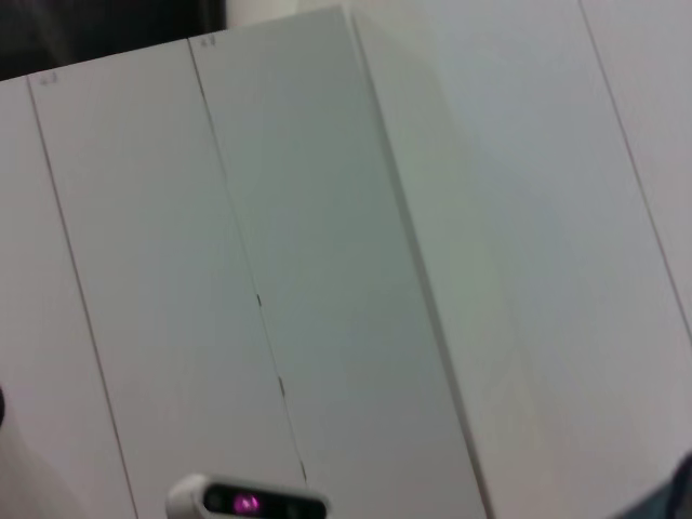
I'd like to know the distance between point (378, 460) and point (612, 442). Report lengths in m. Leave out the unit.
0.63
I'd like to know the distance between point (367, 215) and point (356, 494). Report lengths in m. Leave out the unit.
0.57
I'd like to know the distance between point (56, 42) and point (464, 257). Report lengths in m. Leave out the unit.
3.39
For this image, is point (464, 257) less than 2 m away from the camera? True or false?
true
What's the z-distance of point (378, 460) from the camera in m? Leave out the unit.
1.33
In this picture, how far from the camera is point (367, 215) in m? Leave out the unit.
1.37
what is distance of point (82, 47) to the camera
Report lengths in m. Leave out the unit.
3.65
